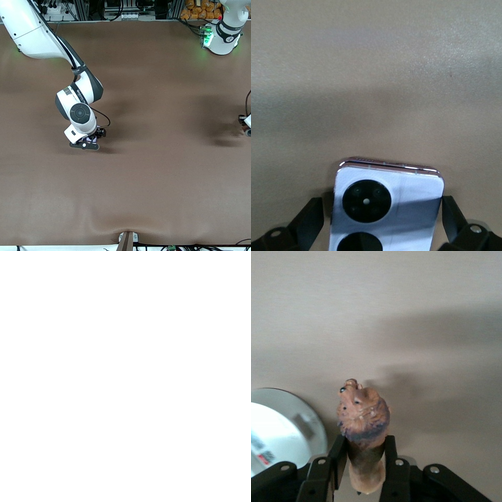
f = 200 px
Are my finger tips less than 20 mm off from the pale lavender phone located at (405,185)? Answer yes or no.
no
